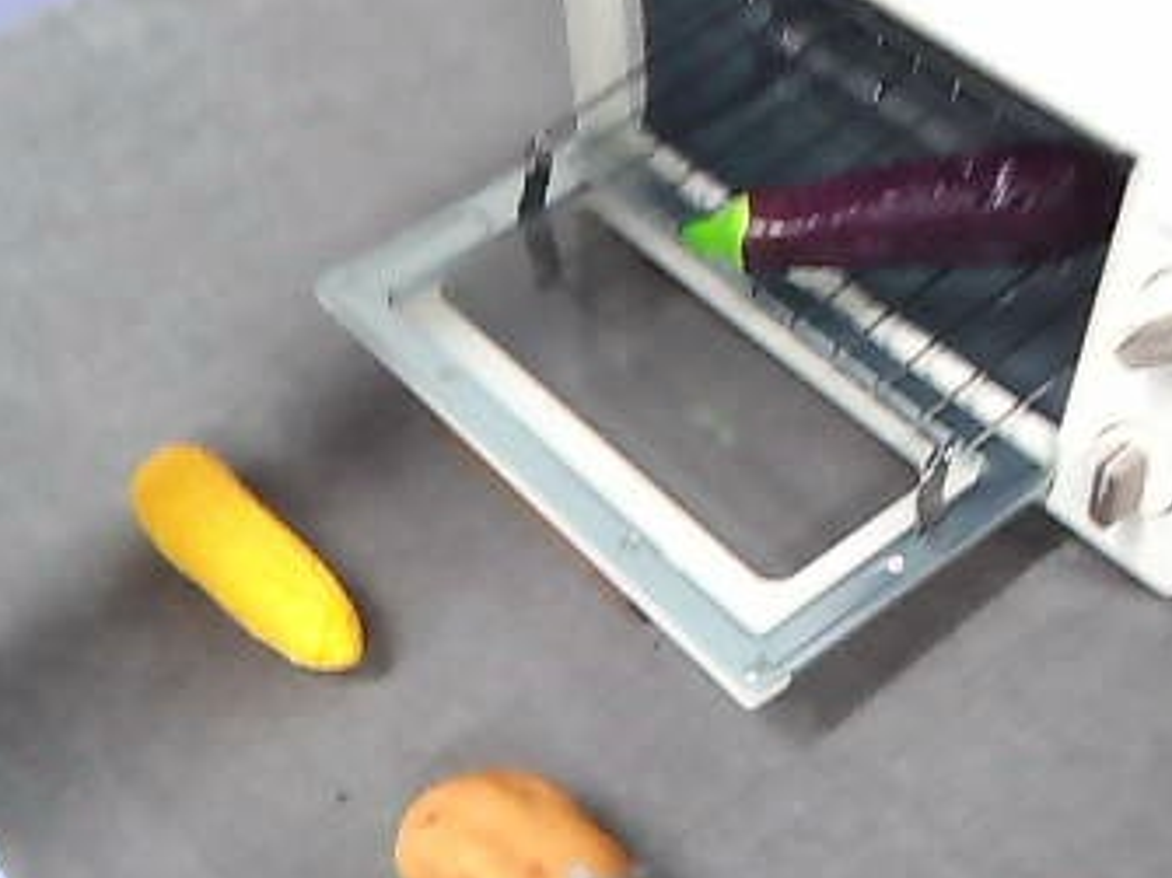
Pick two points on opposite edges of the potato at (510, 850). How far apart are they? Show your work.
Actual size ≈ 7.4 cm
Endpoints: (401, 872), (607, 831)
Apparent size = √((607 − 401)² + (872 − 831)²) = 210 px
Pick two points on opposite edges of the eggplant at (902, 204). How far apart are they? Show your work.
Actual size ≈ 3.8 cm
Endpoints: (898, 162), (909, 263)
Apparent size = √((909 − 898)² + (263 − 162)²) = 102 px
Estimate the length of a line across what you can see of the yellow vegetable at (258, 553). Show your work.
Actual size ≈ 4.1 cm
Endpoints: (215, 597), (287, 525)
Apparent size = √((287 − 215)² + (597 − 525)²) = 102 px
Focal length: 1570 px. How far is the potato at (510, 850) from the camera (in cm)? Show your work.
Depth = focal length × actual size ÷ apparent size = 1570 × 7.4 ÷ 210 = 55.3 cm
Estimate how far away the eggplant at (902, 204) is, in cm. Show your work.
Depth = focal length × actual size ÷ apparent size = 1570 × 3.8 ÷ 102 = 58.5 cm
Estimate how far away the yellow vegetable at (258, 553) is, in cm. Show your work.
Depth = focal length × actual size ÷ apparent size = 1570 × 4.1 ÷ 102 = 63.1 cm
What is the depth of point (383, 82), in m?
0.83
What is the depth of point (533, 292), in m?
0.75
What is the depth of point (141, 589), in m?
0.67
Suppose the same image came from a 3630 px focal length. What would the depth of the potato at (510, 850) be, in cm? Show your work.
Depth = focal length × actual size ÷ apparent size = 3630 × 7.4 ÷ 210 = 127.9 cm
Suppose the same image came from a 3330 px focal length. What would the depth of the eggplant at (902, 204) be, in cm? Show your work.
Depth = focal length × actual size ÷ apparent size = 3330 × 3.8 ÷ 102 = 124.1 cm
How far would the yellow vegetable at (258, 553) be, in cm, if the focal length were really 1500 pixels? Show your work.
Depth = focal length × actual size ÷ apparent size = 1500 × 4.1 ÷ 102 = 60.3 cm
